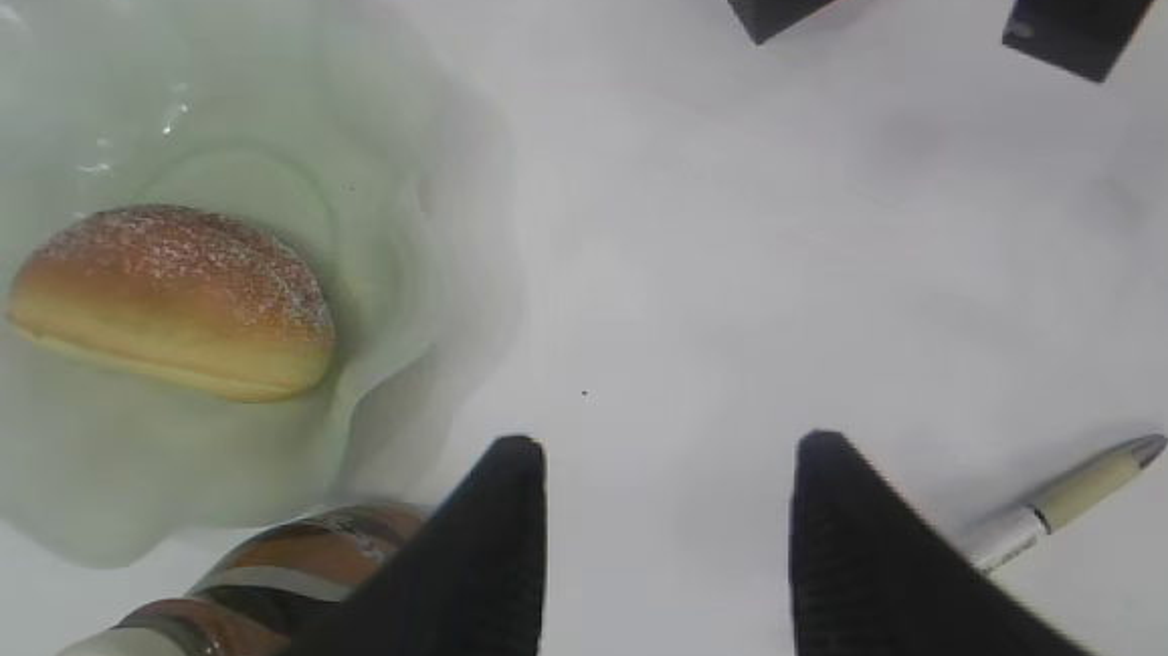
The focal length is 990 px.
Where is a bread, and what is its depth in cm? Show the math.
Position in the image: (176, 295)
Edges: (157, 377), (201, 213)
Apparent span = √((201 - 157)² + (377 - 213)²) = 170 px
Actual span ≈ 5.8 cm
Depth = focal length · actual span / apparent span = 990 · 5.8 / 170 = 33.8 cm
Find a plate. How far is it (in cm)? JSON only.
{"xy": [209, 79], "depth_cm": 39.4}
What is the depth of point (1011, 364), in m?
0.356
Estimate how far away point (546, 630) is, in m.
0.362
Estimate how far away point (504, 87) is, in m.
0.397
